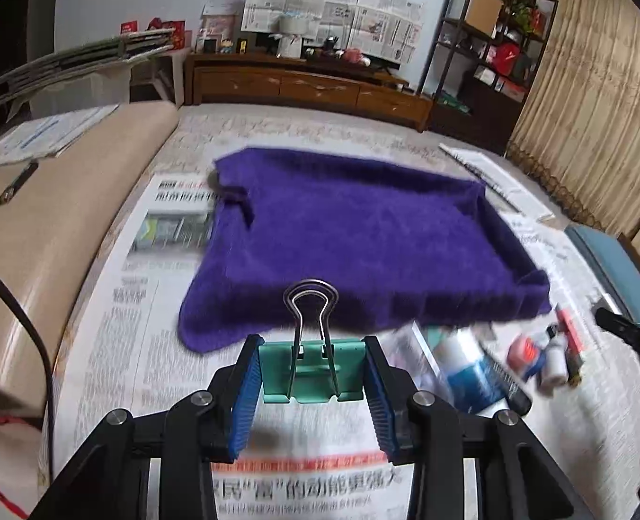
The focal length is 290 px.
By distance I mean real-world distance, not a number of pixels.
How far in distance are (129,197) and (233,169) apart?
0.13 metres

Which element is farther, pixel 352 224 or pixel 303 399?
pixel 352 224

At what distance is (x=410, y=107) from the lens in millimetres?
1943

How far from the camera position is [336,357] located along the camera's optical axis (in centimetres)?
10.3

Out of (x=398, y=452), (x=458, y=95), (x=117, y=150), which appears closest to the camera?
(x=398, y=452)

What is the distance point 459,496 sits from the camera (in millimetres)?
39

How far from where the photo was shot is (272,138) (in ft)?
1.42

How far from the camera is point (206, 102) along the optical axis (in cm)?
175.0

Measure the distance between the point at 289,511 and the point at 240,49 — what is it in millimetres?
2174

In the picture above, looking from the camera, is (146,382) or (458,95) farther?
(458,95)

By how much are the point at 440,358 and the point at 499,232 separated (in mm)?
232

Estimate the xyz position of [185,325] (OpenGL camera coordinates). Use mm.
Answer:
(-88, -43, -174)

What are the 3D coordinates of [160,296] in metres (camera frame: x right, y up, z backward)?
(-0.121, -0.027, -0.197)

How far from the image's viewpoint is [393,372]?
0.09 m

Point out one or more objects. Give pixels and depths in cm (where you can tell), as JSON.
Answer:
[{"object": "newspaper-covered table", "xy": [126, 319], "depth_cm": 17.6}, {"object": "pink highlighter", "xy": [570, 333]}, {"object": "green binder clip", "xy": [311, 374], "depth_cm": 10.4}, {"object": "purple towel", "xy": [363, 234], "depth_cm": 28.7}, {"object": "blue label", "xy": [469, 372], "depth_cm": 16.6}]

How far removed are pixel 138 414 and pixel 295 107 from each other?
6.938 ft

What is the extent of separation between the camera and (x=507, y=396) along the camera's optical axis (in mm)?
180

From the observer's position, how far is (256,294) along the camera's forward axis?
0.18m
